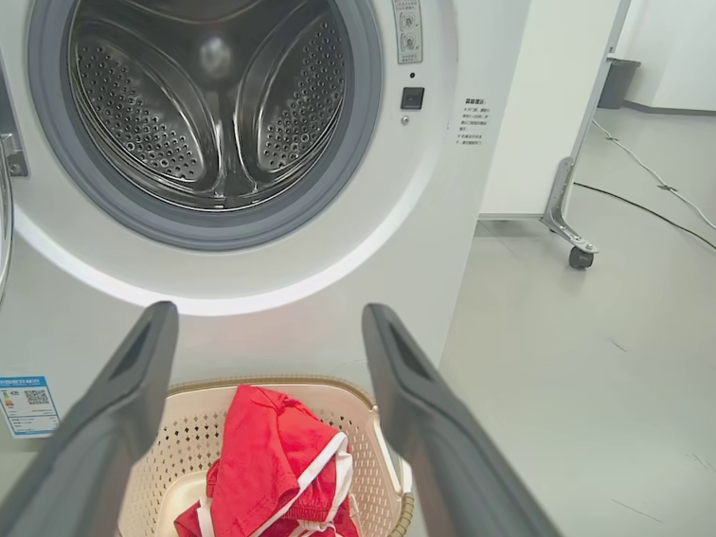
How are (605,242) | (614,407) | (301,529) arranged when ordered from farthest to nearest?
(605,242)
(614,407)
(301,529)

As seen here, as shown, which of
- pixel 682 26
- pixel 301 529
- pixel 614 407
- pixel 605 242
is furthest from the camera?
pixel 682 26

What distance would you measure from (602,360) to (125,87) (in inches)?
36.44

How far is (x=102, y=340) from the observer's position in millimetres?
508

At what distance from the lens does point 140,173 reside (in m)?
0.45

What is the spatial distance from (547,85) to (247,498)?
1.13m

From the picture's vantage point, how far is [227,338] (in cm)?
56.0

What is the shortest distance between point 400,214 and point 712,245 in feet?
4.32

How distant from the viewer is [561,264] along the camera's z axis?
1.27 m

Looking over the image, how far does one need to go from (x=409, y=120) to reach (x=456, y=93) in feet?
0.16

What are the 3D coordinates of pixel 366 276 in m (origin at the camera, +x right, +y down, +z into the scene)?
(0.008, 0.009, 0.560)

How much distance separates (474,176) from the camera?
0.52 metres

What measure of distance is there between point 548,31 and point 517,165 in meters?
0.32

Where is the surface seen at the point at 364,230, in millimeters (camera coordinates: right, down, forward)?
(5, -42, 522)

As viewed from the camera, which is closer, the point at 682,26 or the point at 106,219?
the point at 106,219

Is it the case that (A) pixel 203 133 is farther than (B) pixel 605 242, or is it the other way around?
(B) pixel 605 242

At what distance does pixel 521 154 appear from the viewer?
4.169 feet

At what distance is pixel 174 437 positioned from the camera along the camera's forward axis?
544 mm

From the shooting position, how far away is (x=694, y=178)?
199.5cm

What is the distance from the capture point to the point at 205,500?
19.30 inches

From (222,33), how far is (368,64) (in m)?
0.16

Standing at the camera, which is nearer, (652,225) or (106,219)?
(106,219)

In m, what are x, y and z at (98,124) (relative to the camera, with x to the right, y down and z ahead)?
(-0.277, -0.156, 0.457)
